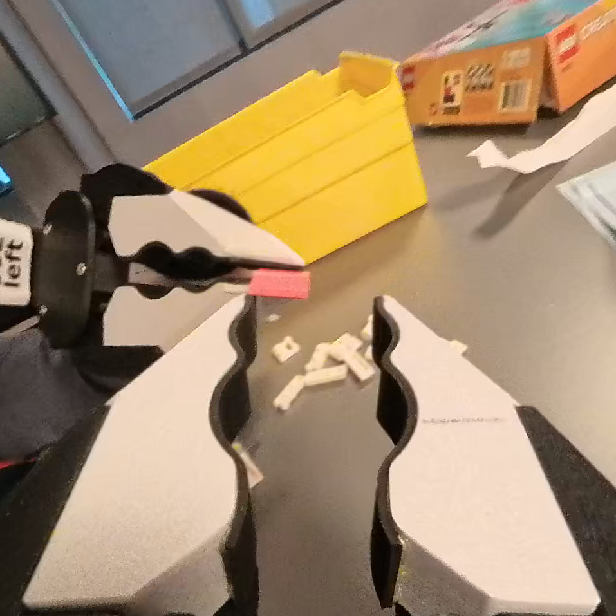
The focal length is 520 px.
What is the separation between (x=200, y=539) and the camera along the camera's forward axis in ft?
0.225

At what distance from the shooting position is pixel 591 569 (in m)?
0.063

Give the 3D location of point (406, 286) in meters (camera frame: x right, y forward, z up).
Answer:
(0.062, 0.326, 0.012)

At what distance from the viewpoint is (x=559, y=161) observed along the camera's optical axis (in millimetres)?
364

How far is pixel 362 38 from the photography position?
2.856m

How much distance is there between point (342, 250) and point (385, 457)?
0.222 metres

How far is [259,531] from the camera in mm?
217

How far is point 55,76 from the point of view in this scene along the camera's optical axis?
2725 millimetres

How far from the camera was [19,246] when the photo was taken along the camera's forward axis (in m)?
0.251

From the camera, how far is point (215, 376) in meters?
0.101

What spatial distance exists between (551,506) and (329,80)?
1.733 ft

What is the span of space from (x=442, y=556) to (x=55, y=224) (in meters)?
0.242

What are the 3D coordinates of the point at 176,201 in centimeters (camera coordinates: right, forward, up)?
(-4.8, 19.7, 3.8)
